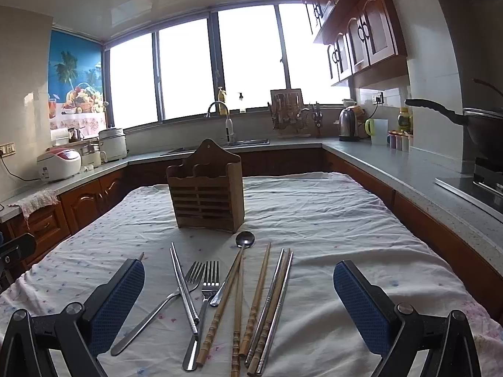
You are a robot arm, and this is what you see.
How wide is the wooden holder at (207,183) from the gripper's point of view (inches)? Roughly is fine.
6 inches
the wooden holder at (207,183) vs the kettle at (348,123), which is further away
the kettle
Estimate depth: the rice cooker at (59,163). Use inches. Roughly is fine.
45 inches
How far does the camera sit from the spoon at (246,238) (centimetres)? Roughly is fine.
40 centimetres
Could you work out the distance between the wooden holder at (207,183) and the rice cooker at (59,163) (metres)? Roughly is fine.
1.32 metres
